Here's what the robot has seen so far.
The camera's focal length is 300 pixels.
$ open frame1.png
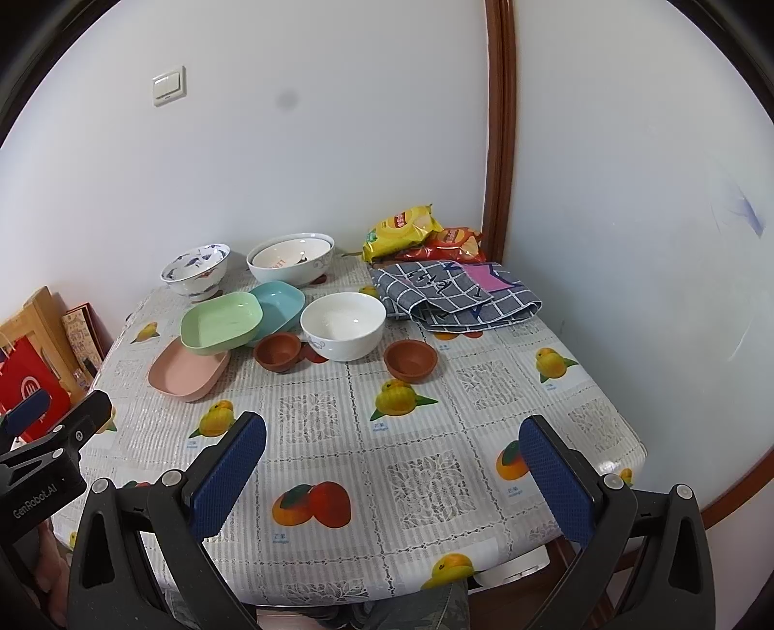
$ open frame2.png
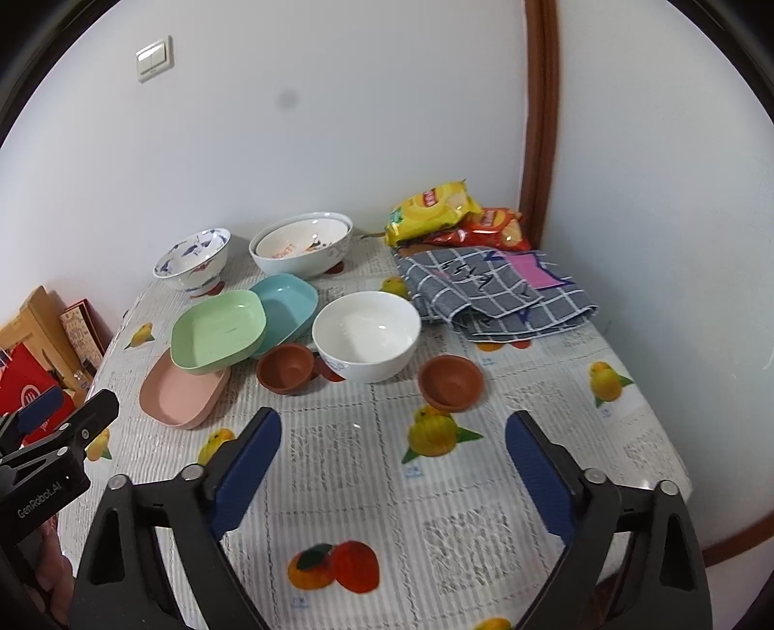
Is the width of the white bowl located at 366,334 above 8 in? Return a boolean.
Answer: False
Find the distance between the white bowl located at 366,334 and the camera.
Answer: 15 in.
